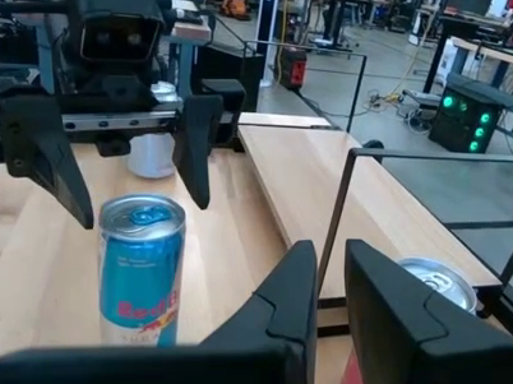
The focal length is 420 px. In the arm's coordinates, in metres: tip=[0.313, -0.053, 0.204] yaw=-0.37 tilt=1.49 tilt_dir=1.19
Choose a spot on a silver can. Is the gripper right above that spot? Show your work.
Silver can: pixel (430, 267)
Where the gripper would land: below the picture
Gap right in the picture ≈ 0.100 m
Gap up in the picture ≈ 0.135 m
Picture right, in the arm's axes = (cos(yaw), sin(yaw)) = (cos(-0.37), sin(-0.37)) = (0.932, -0.362)
Picture up, in the arm's axes = (-sin(yaw), cos(yaw)) = (0.362, 0.932)
Move = gap right * picture right + gap up * picture up = 0.100 * (0.932, -0.362) + 0.135 * (0.362, 0.932) = (0.142, 0.090) m
Goal = tip + move = (0.313, -0.053) + (0.142, 0.090) = (0.455, 0.037) m
Distance to move = sqrt(0.142^2 + 0.090^2) = 0.168 m
Lined up (within 0.02 m)? 0.168 >= 0.02, so no
